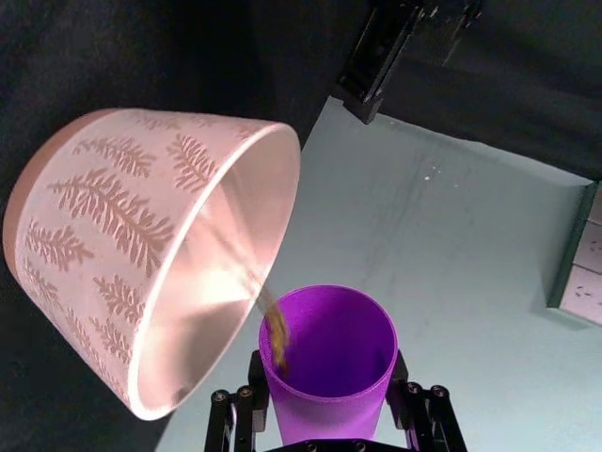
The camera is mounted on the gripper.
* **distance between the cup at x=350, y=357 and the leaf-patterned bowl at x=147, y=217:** 10.5 centimetres.
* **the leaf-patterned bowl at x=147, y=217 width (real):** 13.6 centimetres.
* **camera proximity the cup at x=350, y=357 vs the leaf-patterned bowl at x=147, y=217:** The leaf-patterned bowl.
